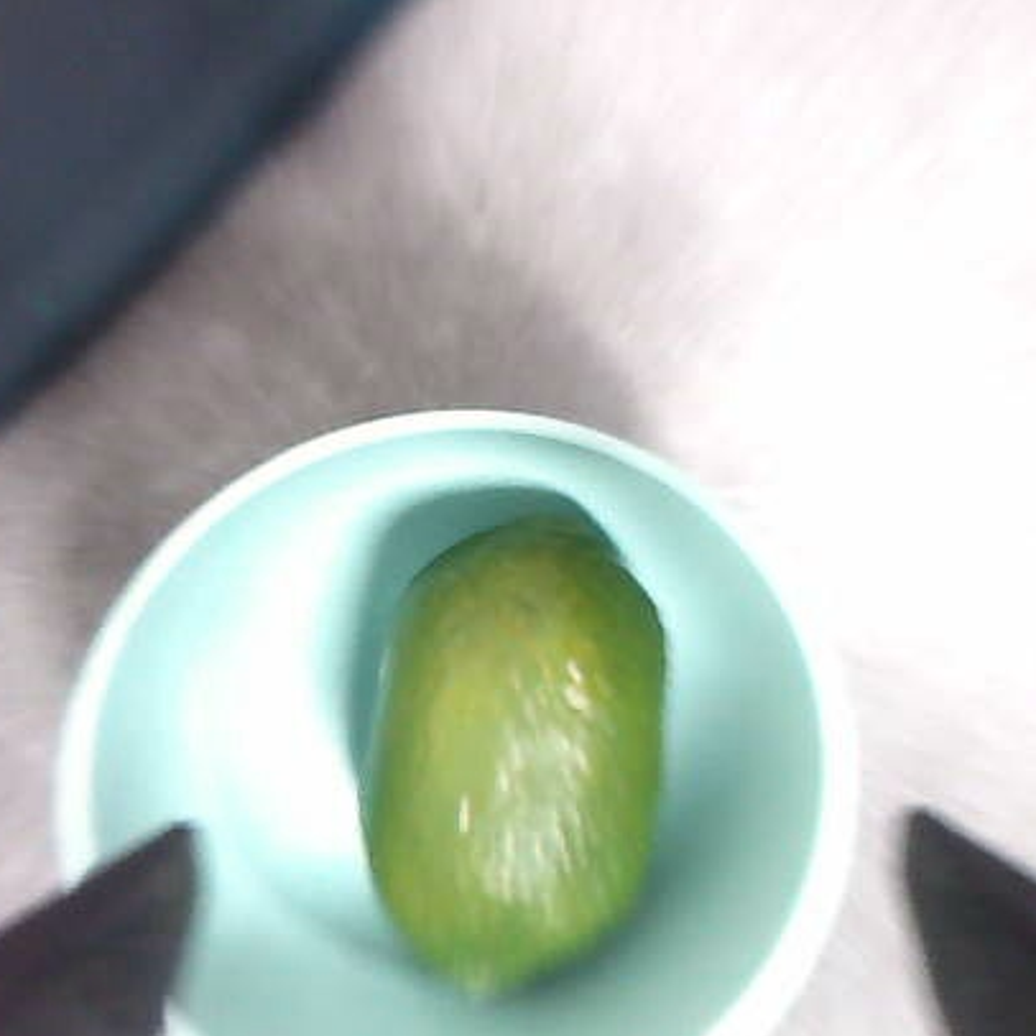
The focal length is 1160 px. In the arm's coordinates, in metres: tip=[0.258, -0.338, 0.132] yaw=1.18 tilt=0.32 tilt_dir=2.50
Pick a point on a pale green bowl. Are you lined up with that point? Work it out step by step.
Pale green bowl: pixel (220, 705)
Spot straight below the gripper: (529, 732)
Offset right in the picture ≈ -0.059 m
Offset up in the picture ≈ -0.003 m
Picture right, in the arm's axes = (cos(yaw), sin(yaw)) = (cos(1.18), sin(1.18)) = (0.381, 0.925)
Picture up, in the arm's axes = (-sin(yaw), cos(yaw)) = (-0.925, 0.381)
Move = offset right × picture right + offset up × picture up = -0.059 × (0.381, 0.925) + (-0.003) × (-0.925, 0.381) = (-0.020, -0.056) m
Target = tip + move = (0.258, -0.338) + (-0.020, -0.056) = (0.238, -0.394) m
Distance to move = √((-0.020)² + (-0.056)²) = 0.059 m
Lined up (within 0.02 m)? 0.059 ≥ 0.02, so no
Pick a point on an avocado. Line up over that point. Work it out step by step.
Avocado: pixel (521, 692)
Spot straight below the gripper: (529, 732)
Offset right in the picture ≈ -0.001 m
Offset up in the picture ≈ 0.006 m
Picture right, in the arm's axes = (cos(yaw), sin(yaw)) = (cos(1.18), sin(1.18)) = (0.381, 0.925)
Picture up, in the arm's axes = (-sin(yaw), cos(yaw)) = (-0.925, 0.381)
Move = offset right × picture right + offset up × picture up = -0.001 × (0.381, 0.925) + 0.006 × (-0.925, 0.381) = (-0.006, 0.001) m
Target = tip + move = (0.258, -0.338) + (-0.006, 0.001) = (0.252, -0.337) m
Distance to move = √((-0.006)² + 0.001²) = 0.006 m
Already lined up (within 0.02 m)? 0.006 < 0.02, so yes
